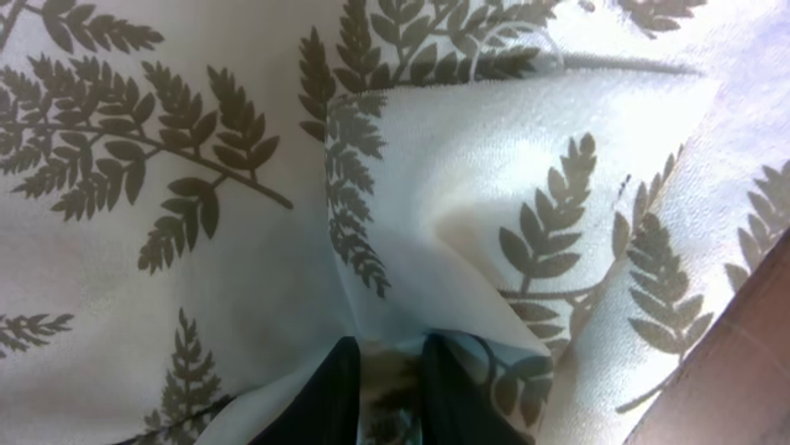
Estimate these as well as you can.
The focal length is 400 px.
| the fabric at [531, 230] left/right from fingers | Right 3 centimeters |
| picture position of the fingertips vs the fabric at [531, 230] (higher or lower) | Lower |
